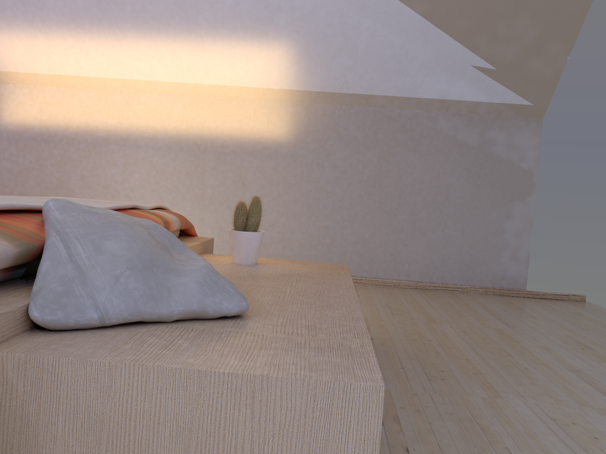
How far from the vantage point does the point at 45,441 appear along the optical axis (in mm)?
844

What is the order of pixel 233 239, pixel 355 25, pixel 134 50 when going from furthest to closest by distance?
pixel 134 50
pixel 355 25
pixel 233 239

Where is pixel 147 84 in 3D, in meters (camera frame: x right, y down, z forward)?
(-1.08, -0.99, 3.65)

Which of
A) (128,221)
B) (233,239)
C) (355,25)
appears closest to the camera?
(128,221)

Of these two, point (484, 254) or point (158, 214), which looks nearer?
point (158, 214)

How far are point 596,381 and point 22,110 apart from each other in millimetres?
3843

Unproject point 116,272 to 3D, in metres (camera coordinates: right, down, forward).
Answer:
(-0.38, 0.09, 1.06)

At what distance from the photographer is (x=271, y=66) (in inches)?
137

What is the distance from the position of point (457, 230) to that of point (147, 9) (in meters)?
2.49

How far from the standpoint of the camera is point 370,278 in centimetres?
369

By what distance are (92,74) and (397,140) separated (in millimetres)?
2165

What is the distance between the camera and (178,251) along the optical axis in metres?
1.34

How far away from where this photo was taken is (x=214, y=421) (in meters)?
0.83

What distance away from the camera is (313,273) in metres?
1.94

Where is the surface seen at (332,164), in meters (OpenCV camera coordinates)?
(0.20, -0.44, 3.67)

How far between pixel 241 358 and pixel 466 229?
3029 millimetres

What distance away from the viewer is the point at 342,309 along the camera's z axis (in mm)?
1355

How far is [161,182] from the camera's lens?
12.2ft

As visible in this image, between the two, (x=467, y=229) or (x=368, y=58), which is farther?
(x=467, y=229)

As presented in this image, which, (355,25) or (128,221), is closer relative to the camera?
(128,221)

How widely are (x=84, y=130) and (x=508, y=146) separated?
297 centimetres

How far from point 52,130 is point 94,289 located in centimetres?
316

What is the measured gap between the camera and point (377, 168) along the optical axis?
12.0 feet
